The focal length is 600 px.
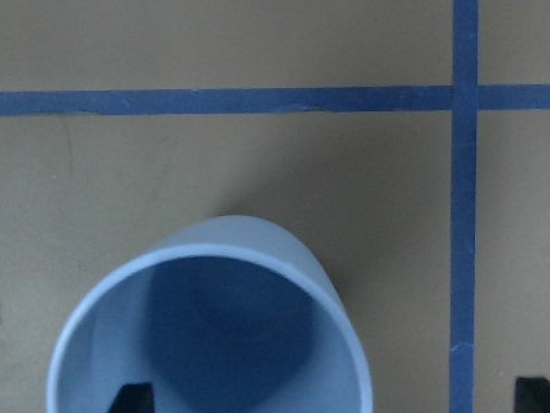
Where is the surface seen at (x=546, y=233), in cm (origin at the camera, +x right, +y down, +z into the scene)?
(10.9, 1.1, 24.1)

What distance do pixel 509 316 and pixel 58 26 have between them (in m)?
0.21

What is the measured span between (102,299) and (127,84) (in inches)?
4.44

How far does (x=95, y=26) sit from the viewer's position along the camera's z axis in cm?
23.4

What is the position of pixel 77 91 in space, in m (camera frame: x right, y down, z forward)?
(-0.078, -0.046, 0.238)

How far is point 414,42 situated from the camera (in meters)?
0.23

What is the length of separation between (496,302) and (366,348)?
56 millimetres

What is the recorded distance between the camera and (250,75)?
0.771ft

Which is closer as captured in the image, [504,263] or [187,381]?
[187,381]

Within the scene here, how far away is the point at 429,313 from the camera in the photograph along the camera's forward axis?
0.812 feet

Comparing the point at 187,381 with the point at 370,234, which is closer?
the point at 187,381

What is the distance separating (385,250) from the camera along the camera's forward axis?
0.24 metres

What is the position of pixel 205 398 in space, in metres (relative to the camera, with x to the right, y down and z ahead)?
(-0.024, 0.066, 0.213)

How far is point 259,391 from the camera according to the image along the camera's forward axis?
0.720 feet

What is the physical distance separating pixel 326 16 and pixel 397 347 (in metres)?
0.14

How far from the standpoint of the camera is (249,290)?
0.811 ft

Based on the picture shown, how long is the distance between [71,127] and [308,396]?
13.7cm

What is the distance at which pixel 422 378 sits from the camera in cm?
25.2

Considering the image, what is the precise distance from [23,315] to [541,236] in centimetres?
21.4

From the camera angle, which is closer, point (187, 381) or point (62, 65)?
point (187, 381)

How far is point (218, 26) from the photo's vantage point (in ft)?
0.76
